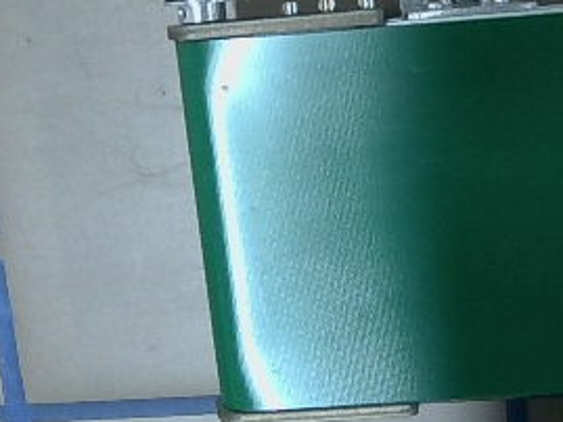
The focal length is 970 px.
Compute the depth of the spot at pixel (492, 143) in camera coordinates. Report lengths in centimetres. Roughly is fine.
Measured from the camera, the spot at pixel (492, 143) is 36 cm away.
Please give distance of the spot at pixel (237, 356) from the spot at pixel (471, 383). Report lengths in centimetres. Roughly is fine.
Between the spot at pixel (237, 356) and the spot at pixel (471, 383), the distance is 9 cm.
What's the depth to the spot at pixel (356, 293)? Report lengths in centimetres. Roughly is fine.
Measured from the camera, the spot at pixel (356, 293) is 38 cm away.
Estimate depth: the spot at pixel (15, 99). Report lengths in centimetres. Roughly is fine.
From the viewpoint of this photo, the spot at pixel (15, 99) is 45 cm away.
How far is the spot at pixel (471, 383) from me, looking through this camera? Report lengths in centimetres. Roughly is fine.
The camera is separated from the spot at pixel (471, 383) by 38 cm.
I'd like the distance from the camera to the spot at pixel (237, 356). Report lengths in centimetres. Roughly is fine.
The distance between the lens and the spot at pixel (237, 356) is 39 cm.
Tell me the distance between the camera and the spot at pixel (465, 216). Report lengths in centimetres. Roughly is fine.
By my estimate, the spot at pixel (465, 216) is 36 cm from the camera.
